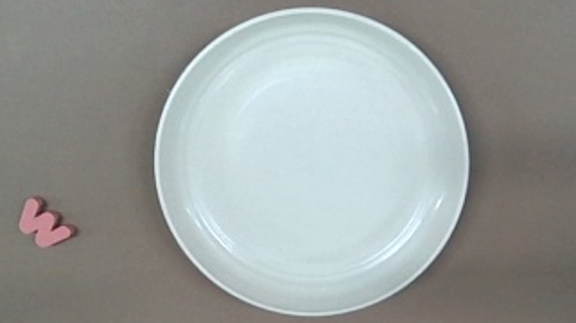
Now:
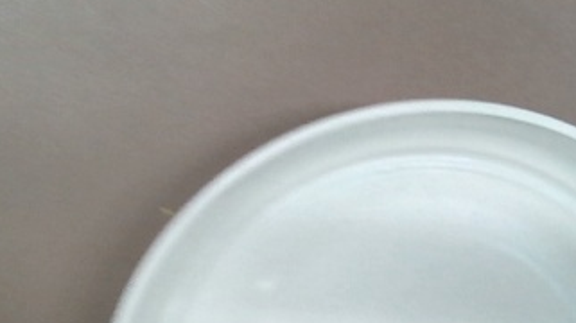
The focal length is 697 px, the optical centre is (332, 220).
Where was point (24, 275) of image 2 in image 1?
[106, 136]
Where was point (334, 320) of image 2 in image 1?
[257, 129]
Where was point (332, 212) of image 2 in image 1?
[244, 75]
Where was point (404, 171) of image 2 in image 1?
[273, 48]
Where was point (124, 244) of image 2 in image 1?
[150, 112]
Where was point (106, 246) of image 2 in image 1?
[142, 114]
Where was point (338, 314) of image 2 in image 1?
[258, 126]
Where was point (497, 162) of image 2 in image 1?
[316, 35]
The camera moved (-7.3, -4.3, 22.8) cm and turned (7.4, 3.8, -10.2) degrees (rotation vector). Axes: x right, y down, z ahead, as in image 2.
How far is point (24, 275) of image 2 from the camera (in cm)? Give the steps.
In image 1: (106, 136)
Lens distortion: small
Corrected for the turn = (106, 136) rotated by (-7.4, -3.8, 10.2) degrees = (68, 182)
Shift in y = 182 − 275 = -93 px
Pixels from centre = 182 − 220 = -38 px
Depth = (focal length × move down − pixels from centre × move ahead) / shift = (697 × (-4.3) − (-38) × 22.8) / (-93) = (-2997.1 − (-866.4)) / (-93) = -2130.7 / (-93) = 22.9 cm
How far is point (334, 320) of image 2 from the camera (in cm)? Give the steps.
In image 1: (257, 129)
Lens distortion: small
Corrected for the turn = (257, 129) rotated by (-7.4, -3.8, 10.2) degrees = (220, 203)
Shift in y = 203 − 320 = -117 px
Pixels from centre = 203 − 220 = -17 px
Depth = (focal length × move down − pixels from centre × move ahead) / shift = (697 × (-4.3) − (-17) × 22.8) / (-117) = (-2997.1 − (-387.6)) / (-117) = -2609.5 / (-117) = 22.3 cm
